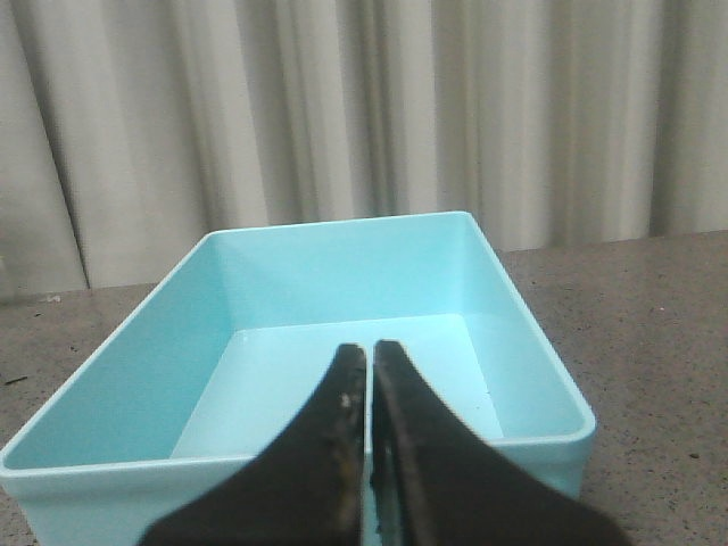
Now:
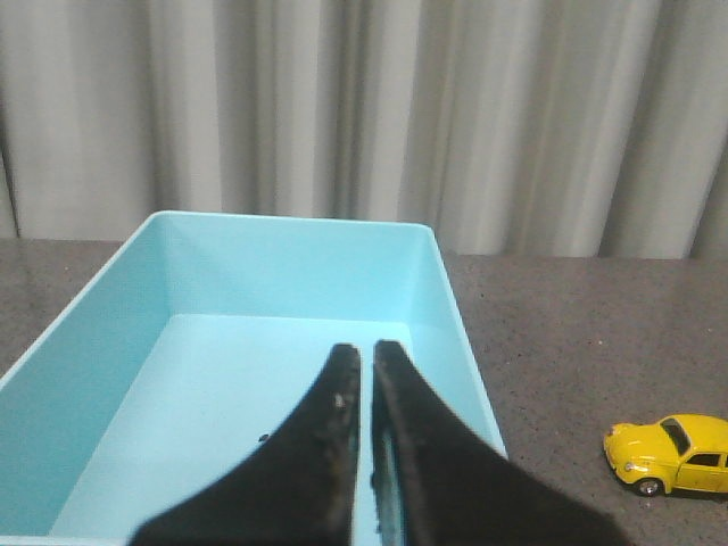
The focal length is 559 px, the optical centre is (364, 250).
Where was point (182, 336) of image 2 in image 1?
[245, 347]
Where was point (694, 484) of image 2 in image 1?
out of view
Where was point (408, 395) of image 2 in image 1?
on the gripper
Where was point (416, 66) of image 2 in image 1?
[434, 72]
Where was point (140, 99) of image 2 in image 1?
[186, 145]
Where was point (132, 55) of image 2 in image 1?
[175, 105]
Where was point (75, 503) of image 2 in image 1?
hidden
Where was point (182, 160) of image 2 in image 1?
[229, 196]
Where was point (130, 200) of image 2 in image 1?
[186, 239]
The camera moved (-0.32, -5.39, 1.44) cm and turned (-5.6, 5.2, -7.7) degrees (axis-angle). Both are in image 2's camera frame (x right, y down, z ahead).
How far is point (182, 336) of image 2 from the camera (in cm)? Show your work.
Match in image 1: (245, 347)
Lens distortion: small
Without the rotation = (245, 347) rotated by (5.6, -5.2, 7.7) degrees = (184, 273)
Shift in y = 273 - 336 = -63 px
Pixels from centre = 273 - 250 = 23 px
Depth = (focal length * move down - pixels from centre * move ahead) / shift = (559 * (-5.39) - 23 * 1.44) / (-63) = (-3013.01 - 33.12) / (-63) = -3046.13 / (-63) = 48.4 cm
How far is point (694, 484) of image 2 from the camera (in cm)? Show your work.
Match in image 1: out of view, so can't triangulate
Estimated depth ≈ 37.4 cm
